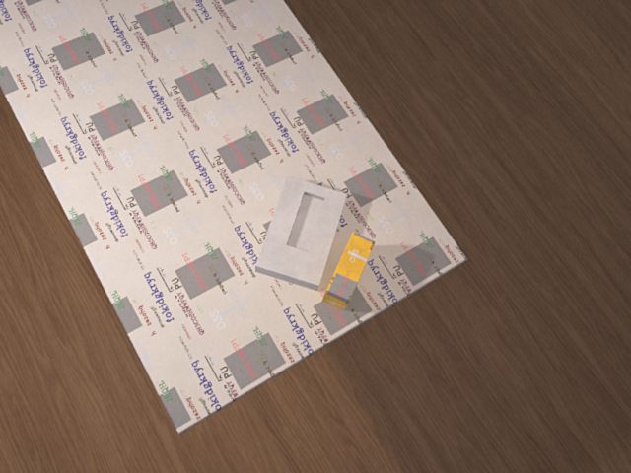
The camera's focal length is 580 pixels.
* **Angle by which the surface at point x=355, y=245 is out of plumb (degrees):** 90
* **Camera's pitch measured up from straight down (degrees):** 21
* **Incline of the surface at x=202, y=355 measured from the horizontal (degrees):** 0
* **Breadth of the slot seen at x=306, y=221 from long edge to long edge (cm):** 4.6
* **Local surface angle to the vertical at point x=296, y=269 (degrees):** 90
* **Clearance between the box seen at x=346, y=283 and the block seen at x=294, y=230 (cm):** 1.6
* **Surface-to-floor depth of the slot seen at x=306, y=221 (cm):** 1.5
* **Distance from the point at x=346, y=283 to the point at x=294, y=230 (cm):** 17.3
